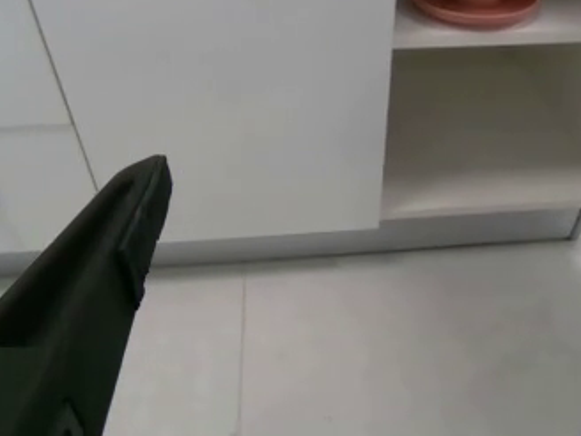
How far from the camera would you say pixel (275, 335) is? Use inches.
around 33.9 in

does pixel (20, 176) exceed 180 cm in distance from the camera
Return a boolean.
false

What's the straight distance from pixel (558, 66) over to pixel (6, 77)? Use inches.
around 32.5 in

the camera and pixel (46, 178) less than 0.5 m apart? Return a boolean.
false

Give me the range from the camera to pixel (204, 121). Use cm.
around 72.9 cm

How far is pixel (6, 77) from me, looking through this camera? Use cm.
around 68.3 cm

